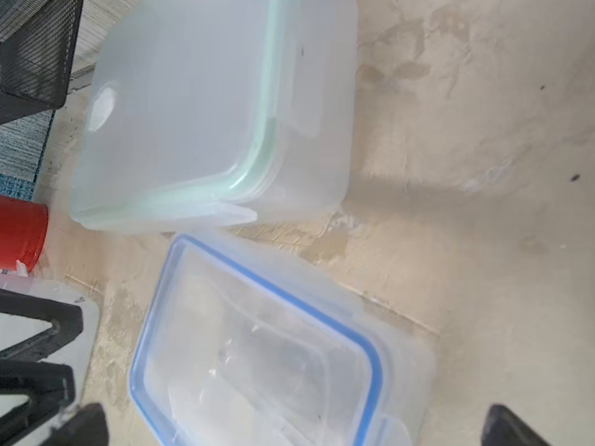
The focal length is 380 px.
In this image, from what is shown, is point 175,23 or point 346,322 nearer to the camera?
point 346,322

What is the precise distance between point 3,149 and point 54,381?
0.635 meters

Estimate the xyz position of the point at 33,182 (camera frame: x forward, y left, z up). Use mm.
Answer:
(662, 462, 66)

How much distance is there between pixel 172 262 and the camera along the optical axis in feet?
0.649

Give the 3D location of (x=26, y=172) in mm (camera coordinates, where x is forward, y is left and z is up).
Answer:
(652, 468, 82)

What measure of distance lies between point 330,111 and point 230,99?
0.154 feet

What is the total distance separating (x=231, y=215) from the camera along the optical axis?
0.174 meters

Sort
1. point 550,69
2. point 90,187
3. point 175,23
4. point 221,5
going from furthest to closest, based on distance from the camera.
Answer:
1. point 90,187
2. point 175,23
3. point 221,5
4. point 550,69

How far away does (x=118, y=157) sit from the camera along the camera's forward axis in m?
0.218

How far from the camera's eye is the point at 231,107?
158 millimetres

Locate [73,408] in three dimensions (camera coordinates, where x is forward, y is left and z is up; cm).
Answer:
(34.4, 20.1, -15.5)

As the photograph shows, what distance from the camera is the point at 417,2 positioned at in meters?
0.197

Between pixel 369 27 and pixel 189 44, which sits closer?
pixel 189 44

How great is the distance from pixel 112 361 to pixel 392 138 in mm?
290

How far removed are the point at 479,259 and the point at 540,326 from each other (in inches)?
1.19

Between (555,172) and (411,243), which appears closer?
(555,172)

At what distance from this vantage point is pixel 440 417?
0.501 ft

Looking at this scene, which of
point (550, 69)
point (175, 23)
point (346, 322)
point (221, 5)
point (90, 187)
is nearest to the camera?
point (346, 322)

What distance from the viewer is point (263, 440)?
14.2 centimetres

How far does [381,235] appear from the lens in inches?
7.29

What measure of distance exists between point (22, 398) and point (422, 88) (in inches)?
8.49

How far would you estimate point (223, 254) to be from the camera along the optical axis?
0.176 m

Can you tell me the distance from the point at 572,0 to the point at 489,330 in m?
0.126
